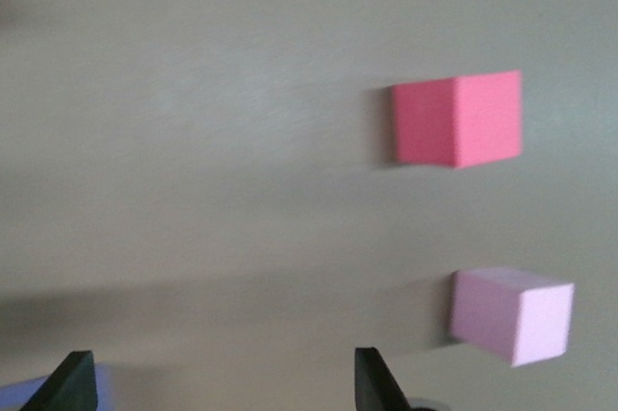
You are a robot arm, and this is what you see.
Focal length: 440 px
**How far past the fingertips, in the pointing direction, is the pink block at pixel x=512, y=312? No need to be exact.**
0.16 m

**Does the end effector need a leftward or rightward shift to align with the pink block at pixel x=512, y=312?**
right

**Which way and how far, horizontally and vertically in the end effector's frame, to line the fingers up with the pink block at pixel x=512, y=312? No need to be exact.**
right 0.21 m and down 0.05 m

